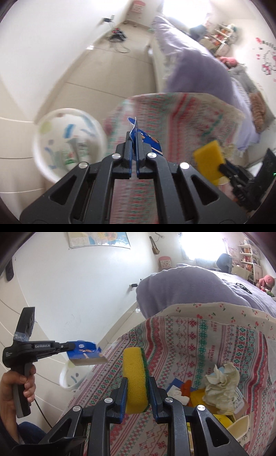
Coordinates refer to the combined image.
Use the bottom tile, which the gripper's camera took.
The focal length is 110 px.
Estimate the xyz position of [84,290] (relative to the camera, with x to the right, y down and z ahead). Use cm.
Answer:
(-39.5, -46.0, 60.8)

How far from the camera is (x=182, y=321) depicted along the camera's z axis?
21.0cm

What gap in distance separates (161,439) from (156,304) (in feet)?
1.022

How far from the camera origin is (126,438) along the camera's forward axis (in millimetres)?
164

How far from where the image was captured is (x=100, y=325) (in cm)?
83.6

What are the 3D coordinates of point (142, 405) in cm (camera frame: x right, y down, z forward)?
(0.4, 5.5, 10.1)

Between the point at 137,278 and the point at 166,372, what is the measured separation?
4.946 ft

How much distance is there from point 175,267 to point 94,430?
122.50 inches

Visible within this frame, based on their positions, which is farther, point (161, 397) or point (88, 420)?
point (161, 397)

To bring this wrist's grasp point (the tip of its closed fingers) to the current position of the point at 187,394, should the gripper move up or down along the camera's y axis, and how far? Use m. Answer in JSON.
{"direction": "down", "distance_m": 0.035}

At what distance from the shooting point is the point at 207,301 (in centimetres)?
16.3

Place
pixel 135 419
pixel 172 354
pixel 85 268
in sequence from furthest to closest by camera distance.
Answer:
1. pixel 85 268
2. pixel 172 354
3. pixel 135 419

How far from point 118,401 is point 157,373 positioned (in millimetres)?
190

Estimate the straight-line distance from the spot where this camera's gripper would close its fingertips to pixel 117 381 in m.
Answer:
0.152

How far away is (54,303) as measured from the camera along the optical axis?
43.2cm

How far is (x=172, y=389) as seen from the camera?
0.196m

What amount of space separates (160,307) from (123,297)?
0.970 meters

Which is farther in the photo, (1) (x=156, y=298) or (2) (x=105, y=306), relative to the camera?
(2) (x=105, y=306)

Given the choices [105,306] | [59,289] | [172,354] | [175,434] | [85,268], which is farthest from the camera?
[105,306]

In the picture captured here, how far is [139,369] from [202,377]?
0.589ft

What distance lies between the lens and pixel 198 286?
16.5 centimetres

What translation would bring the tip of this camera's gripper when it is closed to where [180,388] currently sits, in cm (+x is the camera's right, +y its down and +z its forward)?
(8.1, 3.3, 6.2)

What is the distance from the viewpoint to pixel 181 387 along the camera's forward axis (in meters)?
0.177

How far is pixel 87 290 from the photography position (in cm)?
63.1

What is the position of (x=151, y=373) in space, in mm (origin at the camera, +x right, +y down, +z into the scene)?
(30, 50, 261)

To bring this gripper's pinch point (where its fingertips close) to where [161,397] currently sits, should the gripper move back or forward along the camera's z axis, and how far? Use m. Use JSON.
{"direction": "back", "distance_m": 0.048}

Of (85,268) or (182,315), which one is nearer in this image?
(182,315)
